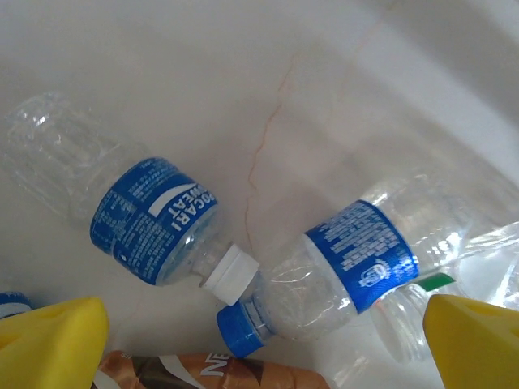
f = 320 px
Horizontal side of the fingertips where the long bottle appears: left
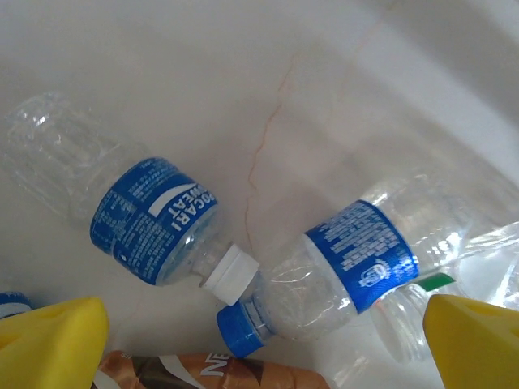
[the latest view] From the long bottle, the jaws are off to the right as seen in the photo.
